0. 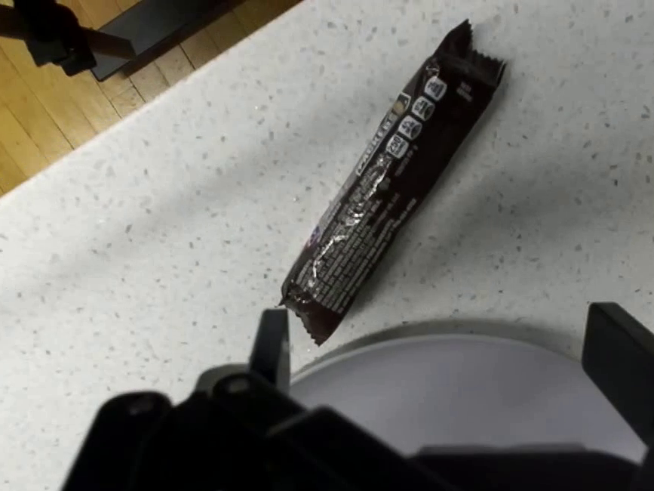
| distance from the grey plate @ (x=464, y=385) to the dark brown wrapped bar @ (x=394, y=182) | 0.113 meters |
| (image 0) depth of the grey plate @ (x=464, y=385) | 0.270 meters |
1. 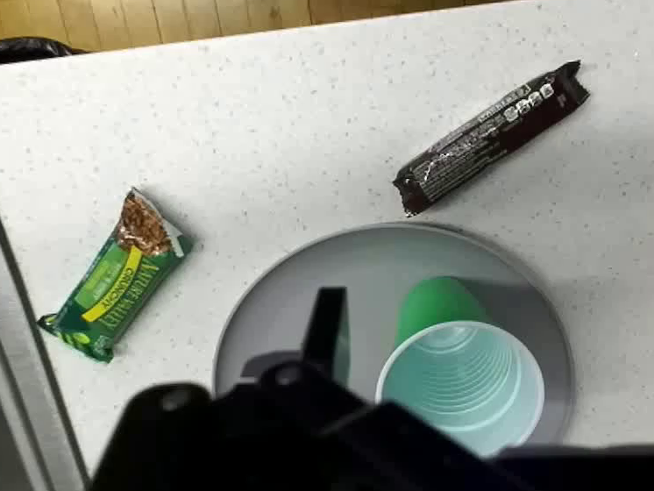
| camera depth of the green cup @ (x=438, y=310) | 0.390 meters |
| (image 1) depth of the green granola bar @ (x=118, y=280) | 0.432 meters |
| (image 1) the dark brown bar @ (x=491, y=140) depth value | 0.400 meters |
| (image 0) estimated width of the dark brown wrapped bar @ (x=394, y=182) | 0.031 meters |
